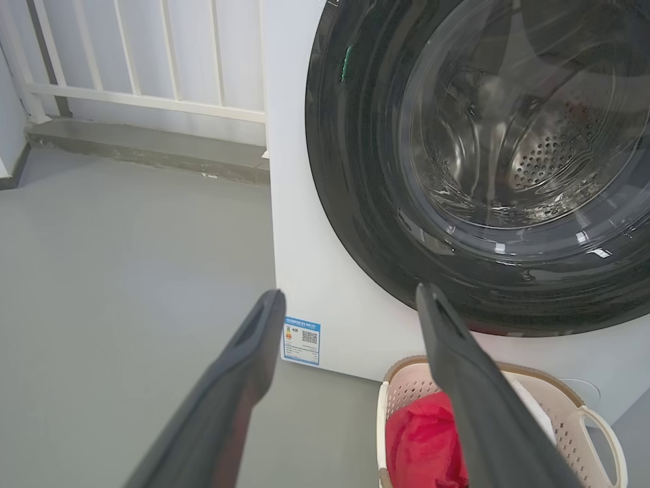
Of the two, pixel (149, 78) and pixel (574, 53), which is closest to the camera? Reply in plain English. Between pixel (574, 53) and pixel (149, 78), the nearer to the camera turns out to be pixel (574, 53).
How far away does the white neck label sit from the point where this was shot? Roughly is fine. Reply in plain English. I can't tell, because I don't see any white neck label.
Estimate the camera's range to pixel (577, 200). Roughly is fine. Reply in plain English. The photo places pixel (577, 200) at a depth of 33 cm.
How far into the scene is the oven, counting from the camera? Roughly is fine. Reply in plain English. I can't answer that: there isn't an oven in the photo.
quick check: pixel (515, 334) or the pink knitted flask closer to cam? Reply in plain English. I don't see the pink knitted flask anywhere in the frame.
